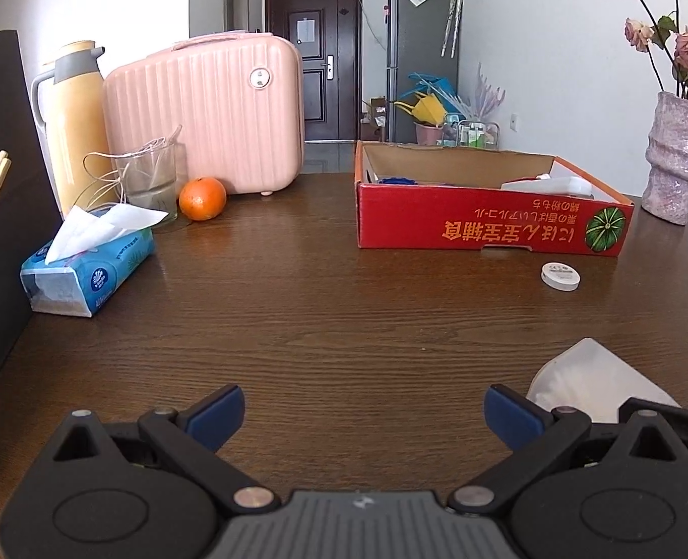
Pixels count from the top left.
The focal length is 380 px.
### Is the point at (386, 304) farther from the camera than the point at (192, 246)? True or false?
False.

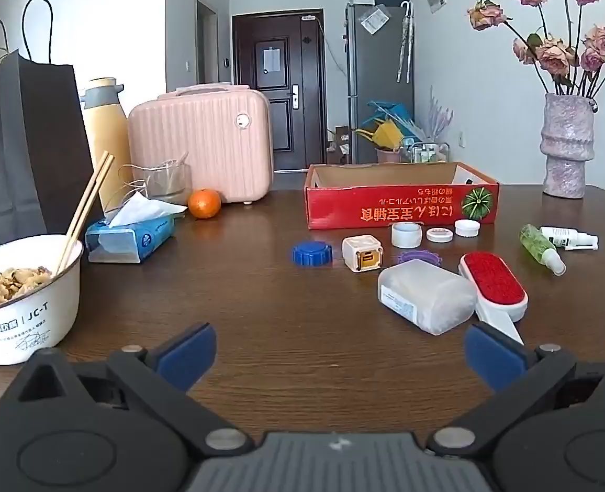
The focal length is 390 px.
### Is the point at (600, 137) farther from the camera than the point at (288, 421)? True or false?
True.

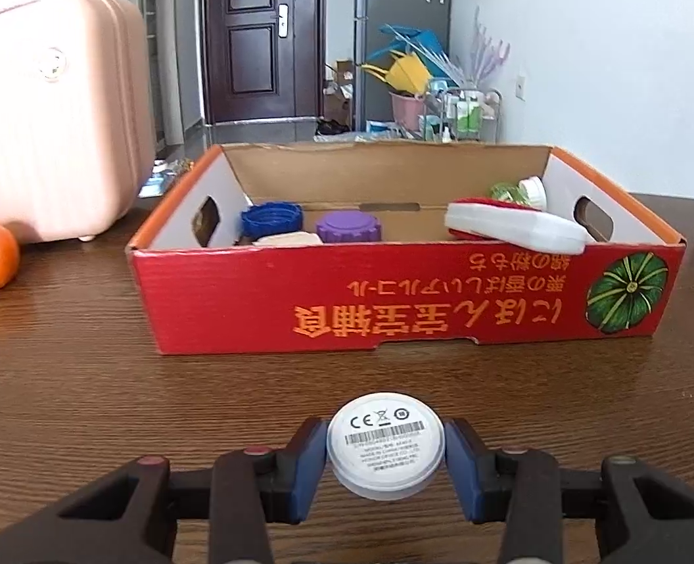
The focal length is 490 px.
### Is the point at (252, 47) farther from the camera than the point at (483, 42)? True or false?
True.

